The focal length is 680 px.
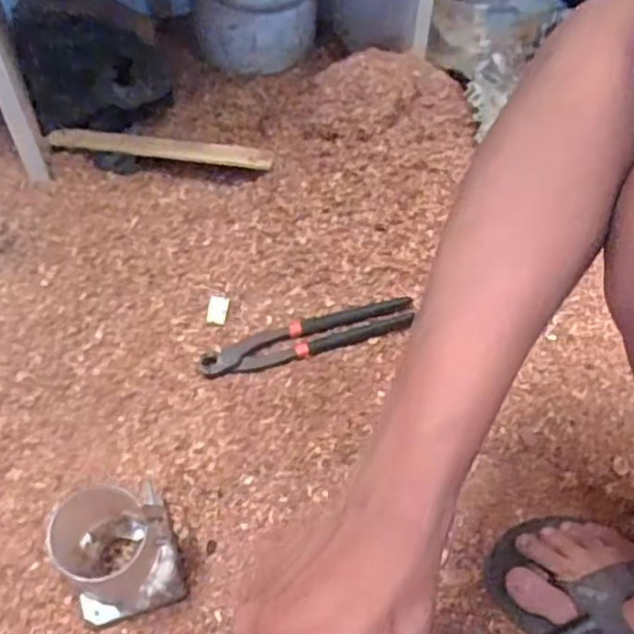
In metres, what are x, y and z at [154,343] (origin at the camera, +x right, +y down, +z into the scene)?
(-0.166, 0.027, 0.699)

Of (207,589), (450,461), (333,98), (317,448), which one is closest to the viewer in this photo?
(450,461)

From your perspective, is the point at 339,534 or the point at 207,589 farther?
the point at 207,589

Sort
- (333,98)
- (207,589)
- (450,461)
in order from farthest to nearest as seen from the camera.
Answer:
(333,98) > (207,589) > (450,461)

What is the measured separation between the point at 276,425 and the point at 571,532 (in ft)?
0.921

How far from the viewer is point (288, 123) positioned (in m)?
0.793

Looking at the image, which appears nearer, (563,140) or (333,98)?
(563,140)

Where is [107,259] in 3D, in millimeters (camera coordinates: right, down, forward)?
(-223, -61, 729)

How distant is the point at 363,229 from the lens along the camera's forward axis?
29.58 inches

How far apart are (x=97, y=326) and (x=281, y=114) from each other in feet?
1.086

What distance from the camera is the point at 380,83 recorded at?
0.745 metres

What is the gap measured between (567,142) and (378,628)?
218mm

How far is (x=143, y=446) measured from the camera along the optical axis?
2.095 feet

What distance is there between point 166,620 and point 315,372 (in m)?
0.264

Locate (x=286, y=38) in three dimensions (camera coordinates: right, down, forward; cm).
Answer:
(-4.1, -36.8, 91.4)

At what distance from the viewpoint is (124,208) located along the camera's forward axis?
0.772 meters

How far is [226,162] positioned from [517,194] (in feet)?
1.773

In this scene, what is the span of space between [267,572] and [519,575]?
307 mm

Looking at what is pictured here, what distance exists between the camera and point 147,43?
2.901 ft

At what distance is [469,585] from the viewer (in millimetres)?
565

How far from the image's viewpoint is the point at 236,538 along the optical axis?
59.2 centimetres

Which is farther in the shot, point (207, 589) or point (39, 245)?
point (39, 245)

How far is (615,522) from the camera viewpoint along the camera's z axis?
0.608m
